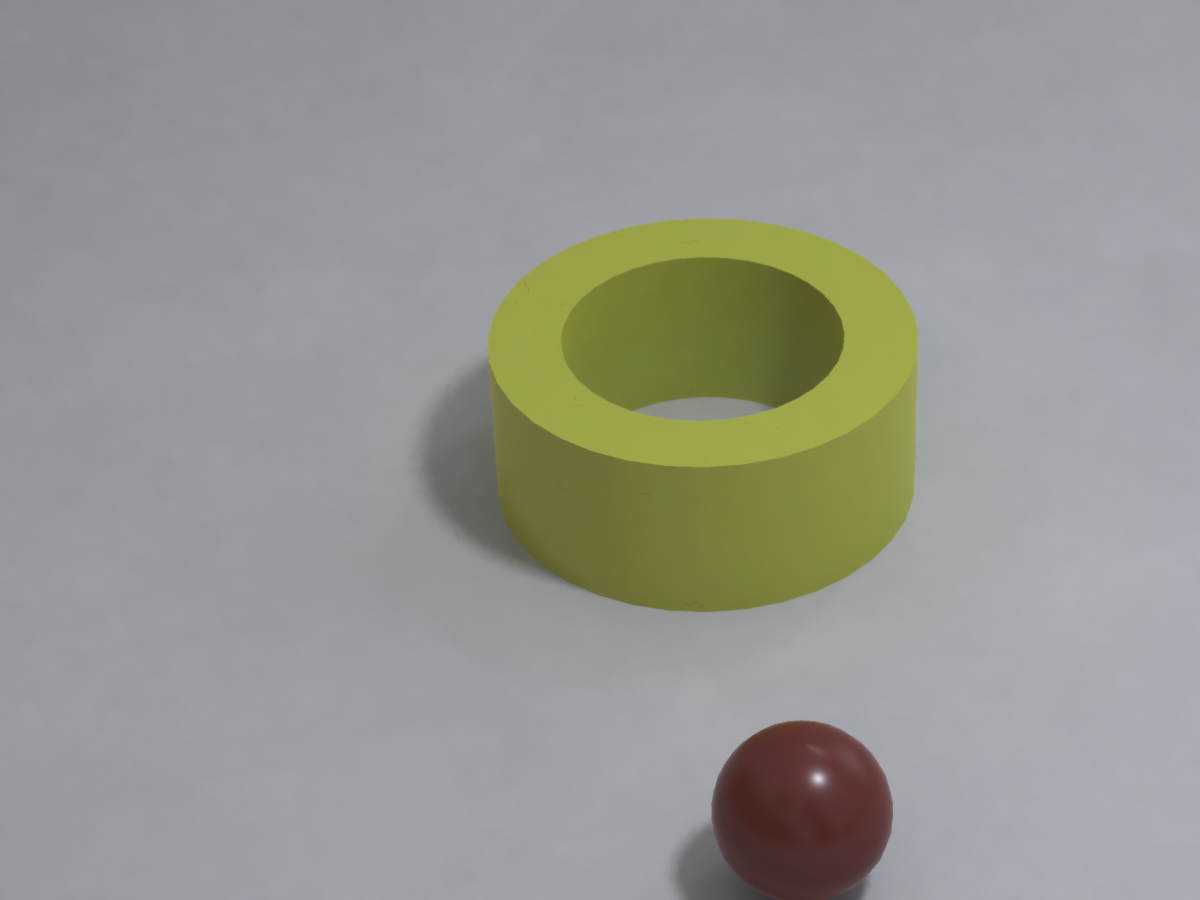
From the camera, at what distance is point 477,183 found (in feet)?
3.491

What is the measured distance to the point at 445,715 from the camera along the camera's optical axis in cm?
86.4

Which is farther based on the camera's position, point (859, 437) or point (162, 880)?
point (859, 437)

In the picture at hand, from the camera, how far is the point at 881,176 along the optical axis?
1059 mm

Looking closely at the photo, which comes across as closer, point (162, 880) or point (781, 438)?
point (162, 880)

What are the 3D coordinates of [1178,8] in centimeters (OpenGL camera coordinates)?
(19.3, 14.8, -113.5)

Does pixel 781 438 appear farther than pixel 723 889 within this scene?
Yes

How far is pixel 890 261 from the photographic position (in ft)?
3.350

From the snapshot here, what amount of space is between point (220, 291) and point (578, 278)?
0.455 ft

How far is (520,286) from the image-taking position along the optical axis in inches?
36.70

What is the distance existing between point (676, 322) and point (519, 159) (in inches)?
5.58

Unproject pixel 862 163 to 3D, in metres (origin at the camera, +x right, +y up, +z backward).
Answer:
(0.082, 0.090, -1.065)

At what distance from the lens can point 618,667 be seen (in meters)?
0.877

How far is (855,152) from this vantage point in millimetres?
1070

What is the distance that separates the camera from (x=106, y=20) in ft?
3.787

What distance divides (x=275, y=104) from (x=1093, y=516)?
33.1 cm

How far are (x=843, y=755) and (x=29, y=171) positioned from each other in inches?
16.10

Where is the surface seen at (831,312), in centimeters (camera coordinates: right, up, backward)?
(6.3, 3.7, -92.2)

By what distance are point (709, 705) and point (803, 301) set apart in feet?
0.427

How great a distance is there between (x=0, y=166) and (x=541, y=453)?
279mm

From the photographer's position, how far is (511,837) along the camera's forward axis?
2.715 feet
